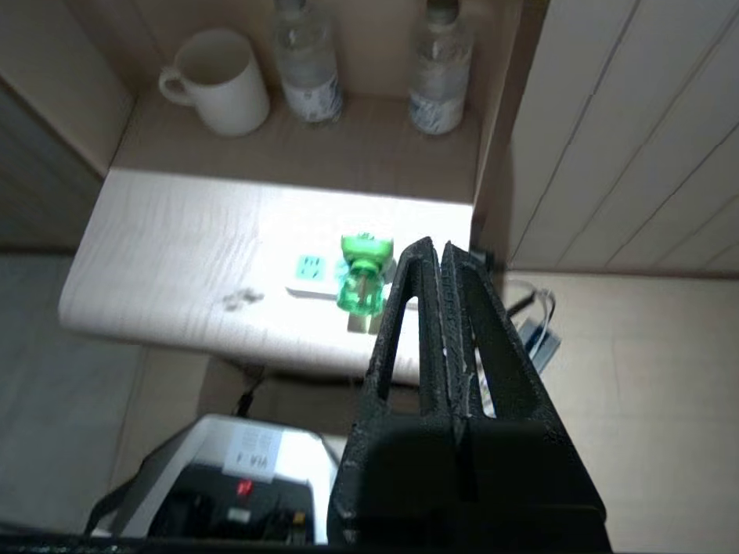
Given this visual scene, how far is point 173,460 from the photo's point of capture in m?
1.086

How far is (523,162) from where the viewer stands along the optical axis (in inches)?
33.50

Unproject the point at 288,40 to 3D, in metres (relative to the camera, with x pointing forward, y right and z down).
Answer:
(0.536, -0.085, -0.250)

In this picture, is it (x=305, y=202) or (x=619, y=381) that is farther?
(x=619, y=381)

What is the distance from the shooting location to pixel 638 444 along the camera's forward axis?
1.215m

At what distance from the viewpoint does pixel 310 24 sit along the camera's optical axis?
545mm

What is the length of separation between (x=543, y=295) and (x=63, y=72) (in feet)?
3.707

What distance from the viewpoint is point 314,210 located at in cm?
63.1

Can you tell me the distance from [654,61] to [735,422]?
39.95 inches

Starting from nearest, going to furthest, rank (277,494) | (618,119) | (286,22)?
(286,22) < (618,119) < (277,494)

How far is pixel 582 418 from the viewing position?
1.237m

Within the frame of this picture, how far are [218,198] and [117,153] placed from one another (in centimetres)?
16.0

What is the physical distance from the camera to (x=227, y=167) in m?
0.668

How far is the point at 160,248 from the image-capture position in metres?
0.626

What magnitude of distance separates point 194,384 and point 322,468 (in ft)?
1.439

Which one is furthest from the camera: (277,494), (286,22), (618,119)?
(277,494)

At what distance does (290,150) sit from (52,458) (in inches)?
44.59

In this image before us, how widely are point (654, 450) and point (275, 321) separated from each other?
109.2 cm

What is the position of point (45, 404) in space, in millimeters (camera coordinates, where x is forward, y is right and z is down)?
(1337, -831, 329)

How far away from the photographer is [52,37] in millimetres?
551

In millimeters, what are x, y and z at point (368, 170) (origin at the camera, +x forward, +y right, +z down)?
(649, -1, -137)

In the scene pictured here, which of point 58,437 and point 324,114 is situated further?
point 58,437

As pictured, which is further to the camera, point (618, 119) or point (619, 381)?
point (619, 381)
